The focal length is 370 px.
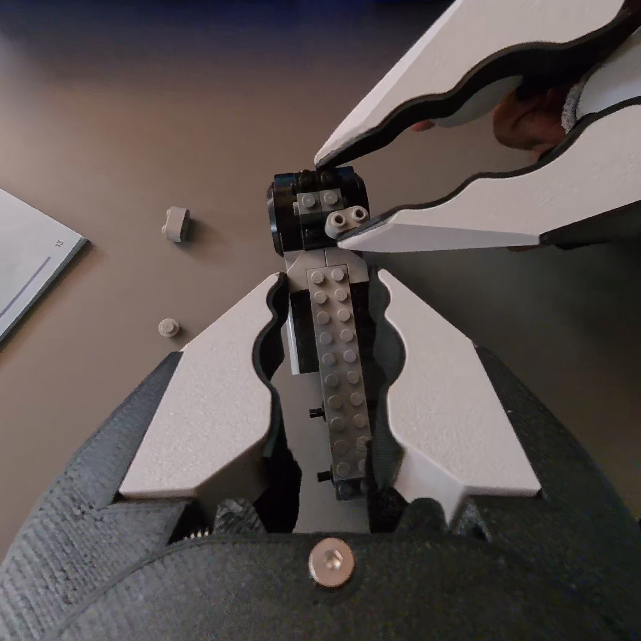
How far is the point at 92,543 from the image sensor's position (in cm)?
5.8

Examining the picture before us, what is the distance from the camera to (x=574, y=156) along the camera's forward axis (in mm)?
99

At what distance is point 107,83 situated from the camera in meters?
0.182

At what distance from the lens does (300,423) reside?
154 mm

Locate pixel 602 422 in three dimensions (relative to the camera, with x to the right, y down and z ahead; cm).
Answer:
(12.9, 4.7, 16.5)

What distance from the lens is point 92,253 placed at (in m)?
0.163

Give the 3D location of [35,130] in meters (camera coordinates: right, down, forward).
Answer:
(-0.132, -0.089, 0.173)

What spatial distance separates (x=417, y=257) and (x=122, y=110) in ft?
0.525

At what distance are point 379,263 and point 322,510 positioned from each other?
11.0 centimetres

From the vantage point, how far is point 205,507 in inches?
2.56

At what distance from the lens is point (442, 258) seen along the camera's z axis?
6.96 inches

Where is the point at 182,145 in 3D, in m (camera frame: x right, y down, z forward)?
(-0.066, -0.085, 0.178)

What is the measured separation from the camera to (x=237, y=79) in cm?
18.9

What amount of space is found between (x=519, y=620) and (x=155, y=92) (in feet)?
0.757

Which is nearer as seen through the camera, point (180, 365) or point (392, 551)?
point (392, 551)

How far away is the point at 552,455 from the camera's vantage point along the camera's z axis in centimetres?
6.8

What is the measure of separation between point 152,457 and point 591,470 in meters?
0.080

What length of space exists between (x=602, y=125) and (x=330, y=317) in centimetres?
9.9

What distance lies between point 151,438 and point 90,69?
0.201m
